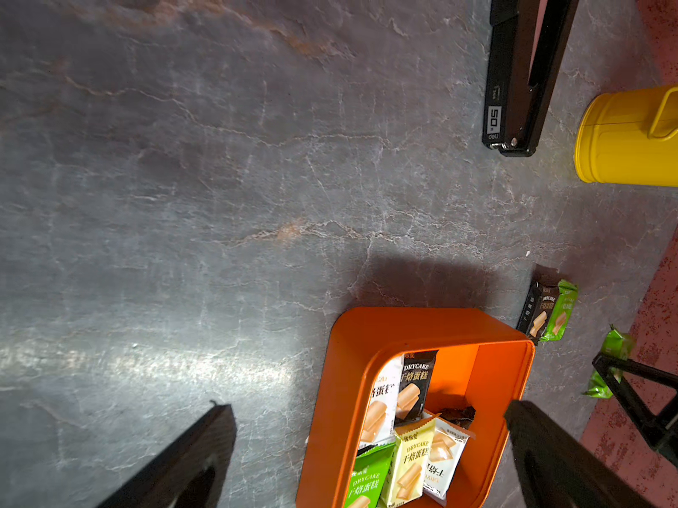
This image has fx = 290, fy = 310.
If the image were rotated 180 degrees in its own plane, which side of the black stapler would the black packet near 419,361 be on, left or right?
right
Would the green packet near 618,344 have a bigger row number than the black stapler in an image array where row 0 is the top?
yes
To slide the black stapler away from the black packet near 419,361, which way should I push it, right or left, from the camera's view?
right
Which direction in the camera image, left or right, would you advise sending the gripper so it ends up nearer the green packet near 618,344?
right
